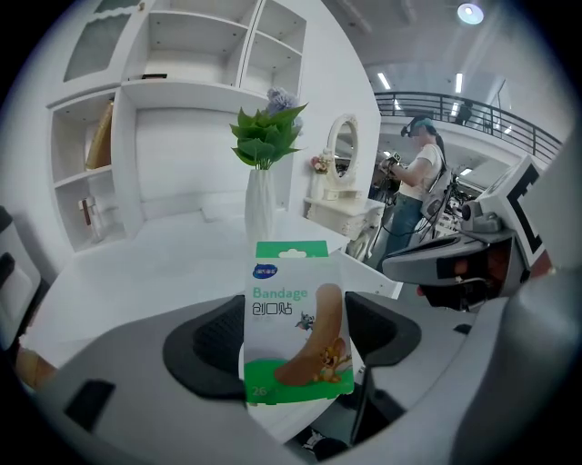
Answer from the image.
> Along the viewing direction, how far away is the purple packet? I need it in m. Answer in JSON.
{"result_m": null}
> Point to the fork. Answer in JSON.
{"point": null}
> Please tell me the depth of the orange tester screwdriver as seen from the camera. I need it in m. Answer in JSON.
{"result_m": null}
